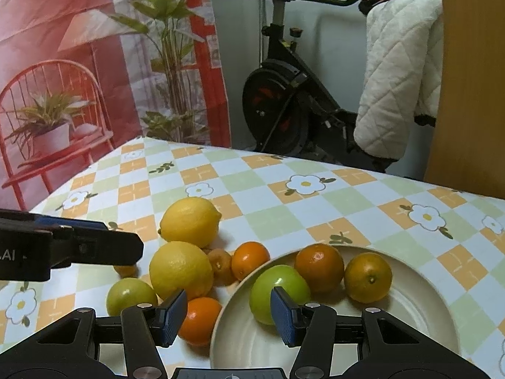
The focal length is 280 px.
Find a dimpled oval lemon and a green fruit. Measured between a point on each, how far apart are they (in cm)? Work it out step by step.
Dimpled oval lemon: pixel (191, 219), depth ≈ 27.5 cm
Green fruit: pixel (130, 292), depth ≈ 22.0 cm
Offset across the image ≈ 7.9 cm
Depth offset = 27.5 - 22.0 = 5.5 cm
Straight-line distance = √(offset across the image² + depth offset²) = √(7.9² + 5.5²) = 9.6 cm
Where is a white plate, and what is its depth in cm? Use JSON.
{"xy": [242, 342], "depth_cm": 20.6}
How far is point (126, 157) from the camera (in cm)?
55.1
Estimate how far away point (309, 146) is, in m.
1.225
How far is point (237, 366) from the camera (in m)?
0.189
